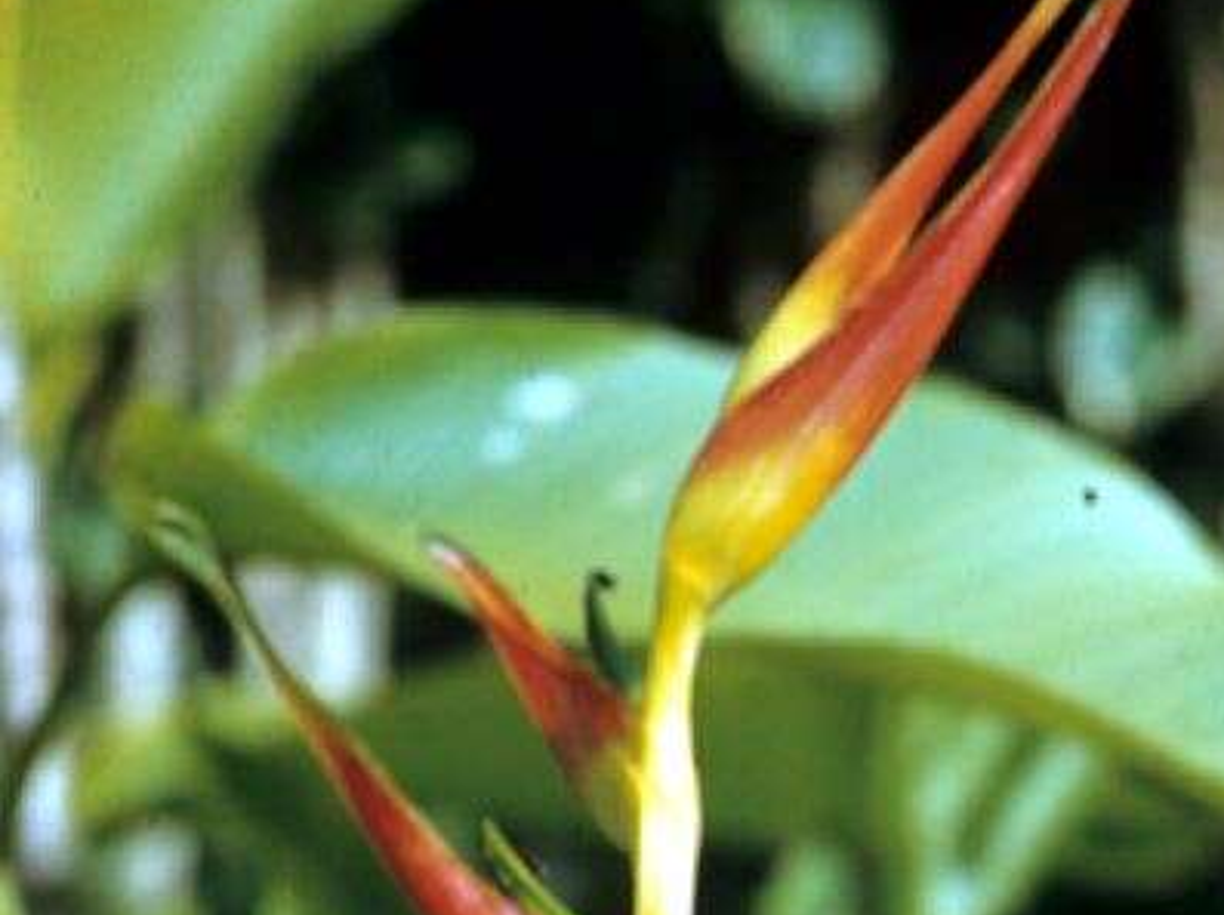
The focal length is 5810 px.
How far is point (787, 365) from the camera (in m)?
0.99
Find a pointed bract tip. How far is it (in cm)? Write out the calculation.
Position in the image: (550, 688)
Edges: (448, 534), (627, 836)
Size in pixels = √((627 − 448)² + (836 − 534)²) = 351 px
Actual size ≈ 6.1 cm
Depth = focal length × actual size / size in pixels = 5810 × 6.1 / 351 = 101.0 cm
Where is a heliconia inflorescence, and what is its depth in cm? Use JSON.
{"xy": [652, 799], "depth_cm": 99.8}
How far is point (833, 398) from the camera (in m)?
0.99
